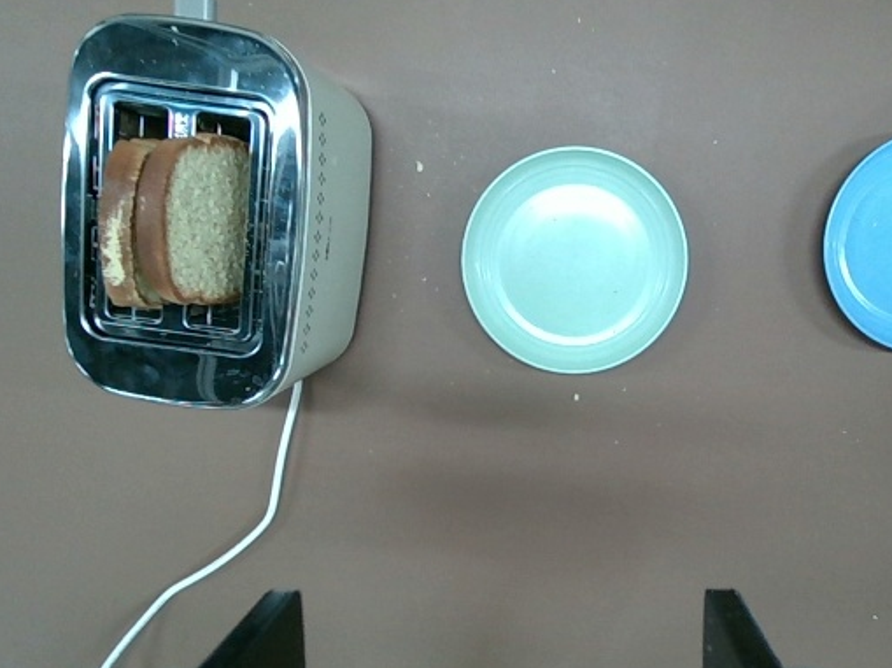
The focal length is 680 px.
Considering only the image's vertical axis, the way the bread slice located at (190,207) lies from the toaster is down.
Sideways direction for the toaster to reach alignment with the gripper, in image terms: right.
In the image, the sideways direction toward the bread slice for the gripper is left.
